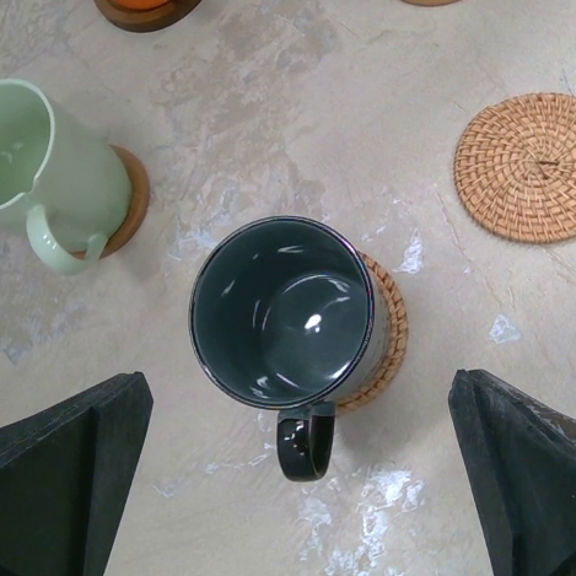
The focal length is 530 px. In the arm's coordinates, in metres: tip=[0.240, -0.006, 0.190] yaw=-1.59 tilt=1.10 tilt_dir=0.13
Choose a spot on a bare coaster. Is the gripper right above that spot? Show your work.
Bare coaster: pixel (540, 155)
Where the gripper would land: (395, 410)
Offset right in the image: about 0.094 m
Offset up in the image: about 0.150 m
Image right, in the arm's axes = (cos(yaw), sin(yaw)) = (cos(-1.59), sin(-1.59)) = (-0.019, -1.000)
Image up, in the arm's axes = (-sin(yaw), cos(yaw)) = (1.000, -0.019)
Move = offset right * image right + offset up * image up = 0.094 * (-0.019, -1.000) + 0.150 * (1.000, -0.019) = (0.148, -0.097) m
New position = tip + move = (0.240, -0.006) + (0.148, -0.097) = (0.388, -0.103) m
Length of the move = sqrt(0.148^2 + (-0.097)^2) = 0.177 m
Lined up (within 0.02 m)? 0.177 >= 0.02, so no
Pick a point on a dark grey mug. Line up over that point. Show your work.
Dark grey mug: pixel (288, 315)
Where the gripper would land: (395, 410)
Offset right in the image: about -0.062 m
Offset up in the image: about 0.058 m
Image right, in the arm's axes = (cos(yaw), sin(yaw)) = (cos(-1.59), sin(-1.59)) = (-0.019, -1.000)
Image up, in the arm's axes = (-sin(yaw), cos(yaw)) = (1.000, -0.019)
Move = offset right * image right + offset up * image up = -0.062 * (-0.019, -1.000) + 0.058 * (1.000, -0.019) = (0.059, 0.061) m
New position = tip + move = (0.240, -0.006) + (0.059, 0.061) = (0.299, 0.055) m
Length of the move = sqrt(0.059^2 + 0.061^2) = 0.085 m
Lined up before the move (within 0.02 m)? 0.085 >= 0.02, so no
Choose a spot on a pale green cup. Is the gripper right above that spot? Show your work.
Pale green cup: pixel (9, 138)
Where the gripper would land: (395, 410)
Offset right in the image: about -0.238 m
Offset up in the image: about 0.173 m
Image right, in the arm's axes = (cos(yaw), sin(yaw)) = (cos(-1.59), sin(-1.59)) = (-0.019, -1.000)
Image up, in the arm's axes = (-sin(yaw), cos(yaw)) = (1.000, -0.019)
Move = offset right * image right + offset up * image up = -0.238 * (-0.019, -1.000) + 0.173 * (1.000, -0.019) = (0.178, 0.235) m
New position = tip + move = (0.240, -0.006) + (0.178, 0.235) = (0.418, 0.229) m
Length of the move = sqrt(0.178^2 + 0.235^2) = 0.295 m
Lined up (within 0.02 m)? 0.295 >= 0.02, so no
